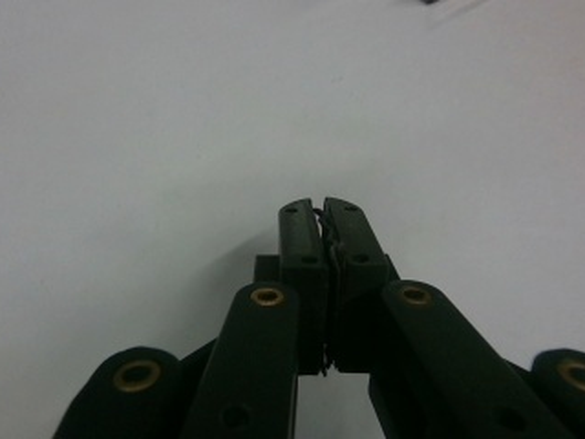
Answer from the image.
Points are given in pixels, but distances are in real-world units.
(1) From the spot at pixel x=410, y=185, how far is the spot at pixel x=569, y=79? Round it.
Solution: 4 in
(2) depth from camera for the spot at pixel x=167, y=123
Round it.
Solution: 6 in
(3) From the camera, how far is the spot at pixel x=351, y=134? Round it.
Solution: 6 in
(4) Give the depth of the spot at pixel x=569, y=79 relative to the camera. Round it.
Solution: 7 in
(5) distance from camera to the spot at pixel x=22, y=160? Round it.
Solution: 6 in
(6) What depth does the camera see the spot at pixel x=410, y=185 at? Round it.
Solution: 6 in
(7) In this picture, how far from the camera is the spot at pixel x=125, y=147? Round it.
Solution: 6 in
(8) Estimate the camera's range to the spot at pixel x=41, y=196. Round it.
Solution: 5 in
